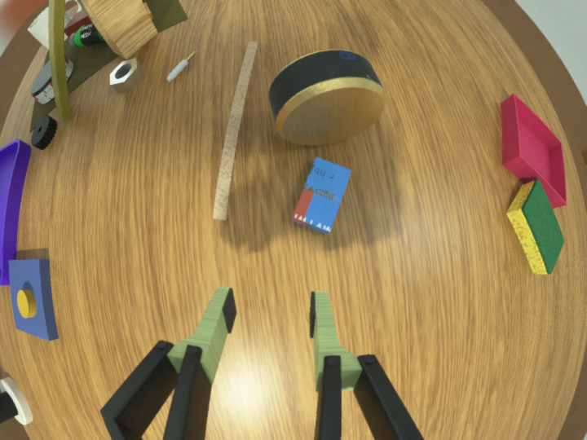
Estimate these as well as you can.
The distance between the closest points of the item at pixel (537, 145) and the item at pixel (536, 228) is 0.006 m.
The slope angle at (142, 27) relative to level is 90°.
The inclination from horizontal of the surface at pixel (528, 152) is 0°.
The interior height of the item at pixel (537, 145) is 0.029 m.
